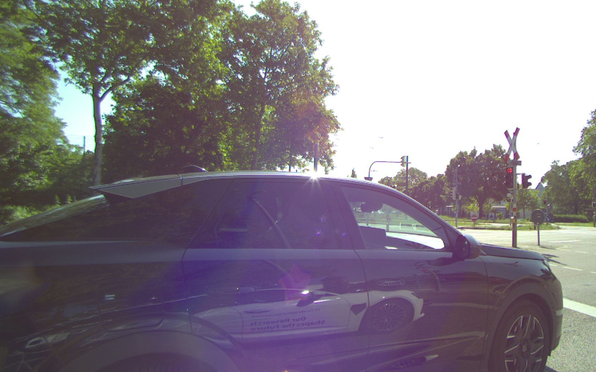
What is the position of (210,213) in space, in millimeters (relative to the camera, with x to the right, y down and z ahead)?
(-452, 138, 1962)

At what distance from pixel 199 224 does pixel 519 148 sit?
14820mm

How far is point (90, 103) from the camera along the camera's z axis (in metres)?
16.7

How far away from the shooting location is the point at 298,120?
21.2m

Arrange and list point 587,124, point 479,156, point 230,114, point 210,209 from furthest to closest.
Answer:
point 479,156 > point 587,124 > point 230,114 > point 210,209

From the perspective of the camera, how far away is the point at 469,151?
204 ft

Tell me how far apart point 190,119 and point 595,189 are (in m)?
48.6

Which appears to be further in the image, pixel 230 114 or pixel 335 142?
pixel 335 142

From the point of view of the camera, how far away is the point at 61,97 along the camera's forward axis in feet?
71.5

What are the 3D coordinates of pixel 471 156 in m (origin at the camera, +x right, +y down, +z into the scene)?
(28.99, -4.76, 60.02)

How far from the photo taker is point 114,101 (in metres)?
18.4

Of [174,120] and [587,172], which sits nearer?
[174,120]

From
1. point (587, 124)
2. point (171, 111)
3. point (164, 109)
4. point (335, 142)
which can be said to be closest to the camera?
point (164, 109)

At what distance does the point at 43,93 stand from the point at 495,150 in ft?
209

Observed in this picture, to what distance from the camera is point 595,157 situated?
52.4m

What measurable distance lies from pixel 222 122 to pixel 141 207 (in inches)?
1119

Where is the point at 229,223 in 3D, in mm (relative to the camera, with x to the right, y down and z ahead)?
(-344, 185, 1900)

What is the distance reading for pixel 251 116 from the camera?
65.4 ft

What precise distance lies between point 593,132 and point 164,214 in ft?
210

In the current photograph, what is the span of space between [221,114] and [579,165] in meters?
53.0

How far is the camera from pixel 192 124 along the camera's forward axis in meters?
29.4

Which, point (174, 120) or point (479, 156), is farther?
point (479, 156)

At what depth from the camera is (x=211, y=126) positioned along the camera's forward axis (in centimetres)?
2548
